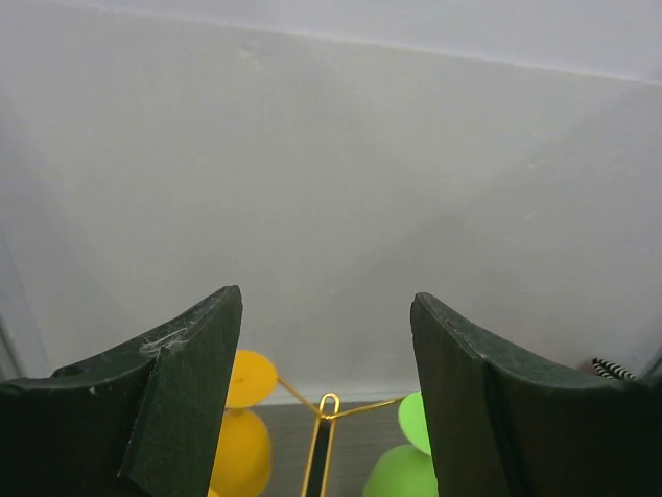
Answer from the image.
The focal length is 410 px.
Operator: Quick one: depth of the surface at (113,62)?
[1] 42.9 cm [2] 25.2 cm
Robot: 1
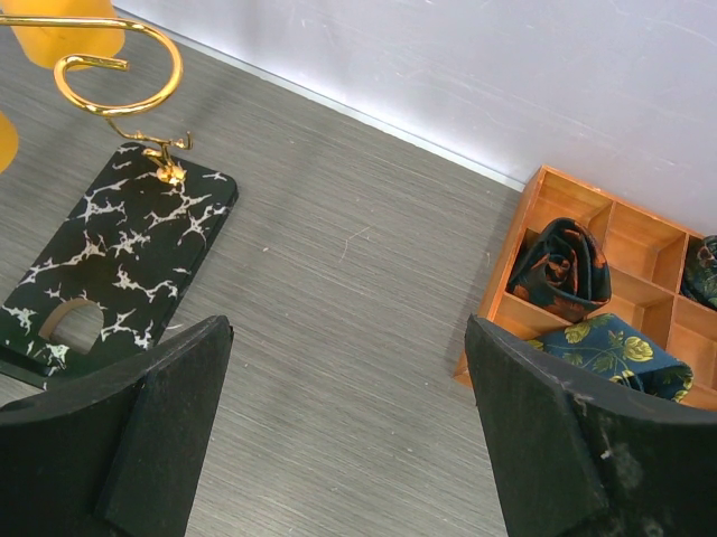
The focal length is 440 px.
Operator: Quick one: depth of the surface at (564,92)?
[1] 9.7 cm [2] 43.6 cm [3] 20.6 cm [4] 4.6 cm
Robot: 2
